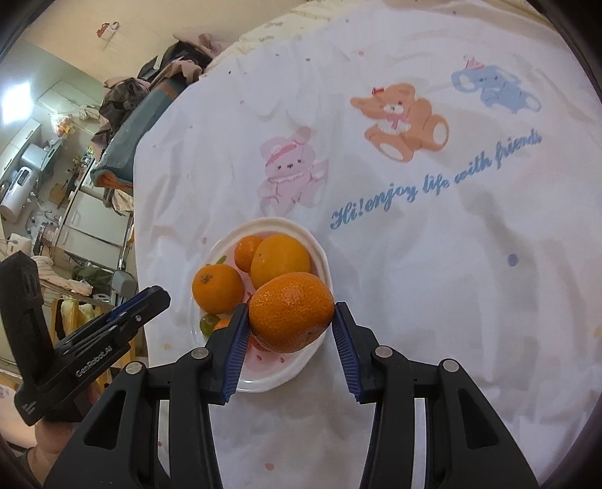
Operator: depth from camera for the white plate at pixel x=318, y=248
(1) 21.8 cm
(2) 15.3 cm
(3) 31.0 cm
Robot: 1
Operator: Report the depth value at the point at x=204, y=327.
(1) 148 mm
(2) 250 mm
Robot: 2
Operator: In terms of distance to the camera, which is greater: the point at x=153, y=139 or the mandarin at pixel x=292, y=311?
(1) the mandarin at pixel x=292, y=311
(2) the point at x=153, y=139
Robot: 2
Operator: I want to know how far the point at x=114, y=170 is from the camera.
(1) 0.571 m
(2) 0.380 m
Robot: 2
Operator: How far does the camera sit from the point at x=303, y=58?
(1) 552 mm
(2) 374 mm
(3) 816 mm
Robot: 2
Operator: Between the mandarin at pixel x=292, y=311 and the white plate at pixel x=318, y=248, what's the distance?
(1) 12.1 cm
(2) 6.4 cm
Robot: 1
